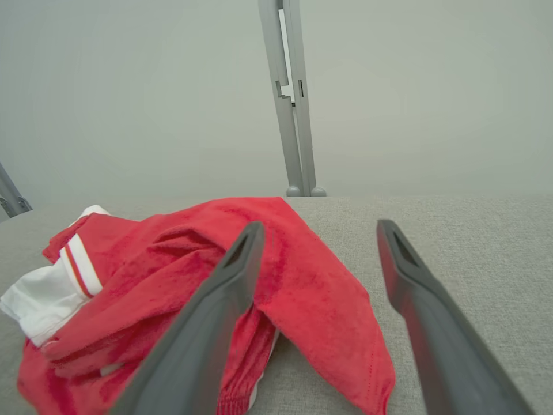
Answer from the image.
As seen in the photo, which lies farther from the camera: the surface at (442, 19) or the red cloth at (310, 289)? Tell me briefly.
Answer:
Looks like the surface at (442, 19).
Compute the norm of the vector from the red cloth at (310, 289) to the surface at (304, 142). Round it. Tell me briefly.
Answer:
Estimated: 54 centimeters.
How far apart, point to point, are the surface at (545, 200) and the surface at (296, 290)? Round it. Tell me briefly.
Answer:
About 38 centimeters apart.
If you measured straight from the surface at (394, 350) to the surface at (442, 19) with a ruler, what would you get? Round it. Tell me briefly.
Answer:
Close to 58 centimeters.
